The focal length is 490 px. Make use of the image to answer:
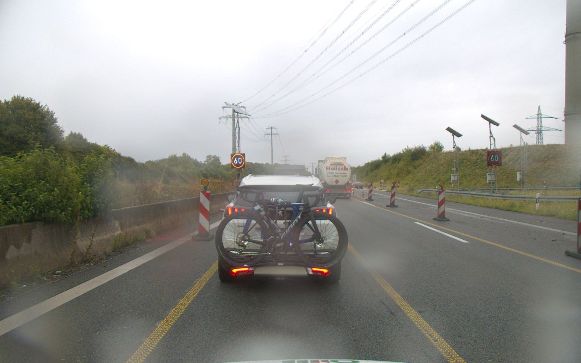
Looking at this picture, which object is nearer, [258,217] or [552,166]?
[258,217]

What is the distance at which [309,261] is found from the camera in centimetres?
606

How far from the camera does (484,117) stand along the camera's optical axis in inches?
1492

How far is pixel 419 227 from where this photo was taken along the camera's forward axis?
1603 cm

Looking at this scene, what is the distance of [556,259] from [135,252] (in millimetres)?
8579

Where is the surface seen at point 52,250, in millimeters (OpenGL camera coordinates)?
(-3971, -1120, -7998)

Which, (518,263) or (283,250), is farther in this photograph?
(518,263)

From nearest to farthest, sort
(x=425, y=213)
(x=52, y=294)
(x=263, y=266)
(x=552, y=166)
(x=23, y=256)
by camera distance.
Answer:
(x=263, y=266) < (x=52, y=294) < (x=23, y=256) < (x=425, y=213) < (x=552, y=166)

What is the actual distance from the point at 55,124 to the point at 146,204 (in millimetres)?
62562

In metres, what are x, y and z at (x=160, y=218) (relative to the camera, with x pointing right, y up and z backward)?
(-3.79, -1.07, -13.74)

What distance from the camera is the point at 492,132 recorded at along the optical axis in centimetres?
3827

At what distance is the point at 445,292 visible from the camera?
6658mm

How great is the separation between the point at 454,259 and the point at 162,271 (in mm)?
5571

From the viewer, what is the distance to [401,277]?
7.79 meters

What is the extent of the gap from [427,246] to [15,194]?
8455 millimetres

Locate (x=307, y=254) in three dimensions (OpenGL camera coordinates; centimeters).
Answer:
(16, -90, -604)

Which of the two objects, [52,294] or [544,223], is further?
[544,223]

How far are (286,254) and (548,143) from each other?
7077 centimetres

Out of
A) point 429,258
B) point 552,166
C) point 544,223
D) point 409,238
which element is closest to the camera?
point 429,258

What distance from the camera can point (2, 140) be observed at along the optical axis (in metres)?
6.83

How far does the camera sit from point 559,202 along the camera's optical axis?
27998 mm

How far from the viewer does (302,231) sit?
6.60 meters

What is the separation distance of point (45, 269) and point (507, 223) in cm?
1562
